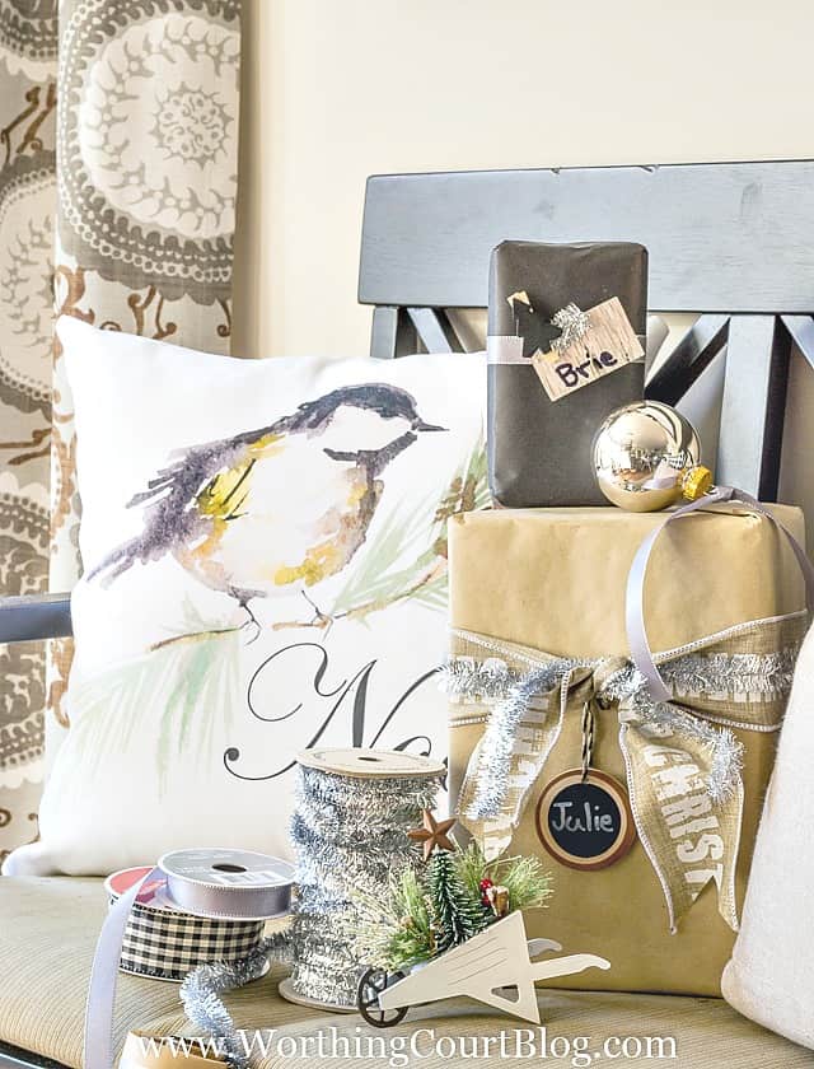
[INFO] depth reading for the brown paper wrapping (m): 1.3
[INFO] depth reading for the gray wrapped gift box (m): 1.4
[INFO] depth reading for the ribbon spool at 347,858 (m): 1.3
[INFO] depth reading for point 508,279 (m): 1.4
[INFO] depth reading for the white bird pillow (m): 1.6
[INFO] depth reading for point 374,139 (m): 1.9
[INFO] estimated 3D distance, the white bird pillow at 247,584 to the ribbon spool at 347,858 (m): 0.3
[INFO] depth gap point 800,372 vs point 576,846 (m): 0.3
